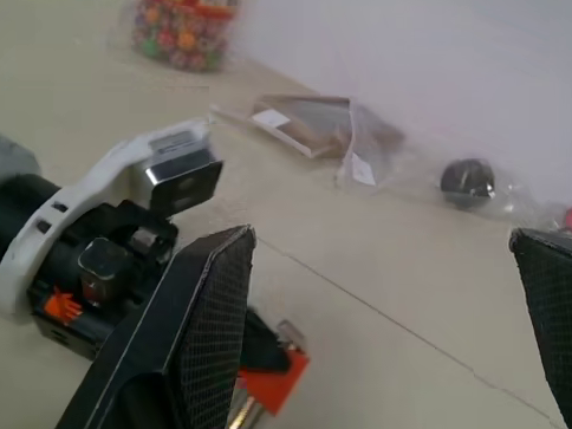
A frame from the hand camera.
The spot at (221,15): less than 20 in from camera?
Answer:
no
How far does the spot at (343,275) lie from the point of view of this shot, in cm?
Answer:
35.7 cm
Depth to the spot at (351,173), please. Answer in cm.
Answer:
50.4 cm
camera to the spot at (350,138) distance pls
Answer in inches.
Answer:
22.1 in
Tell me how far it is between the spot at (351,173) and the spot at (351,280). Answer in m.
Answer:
0.179 m
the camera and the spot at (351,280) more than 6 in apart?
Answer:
yes
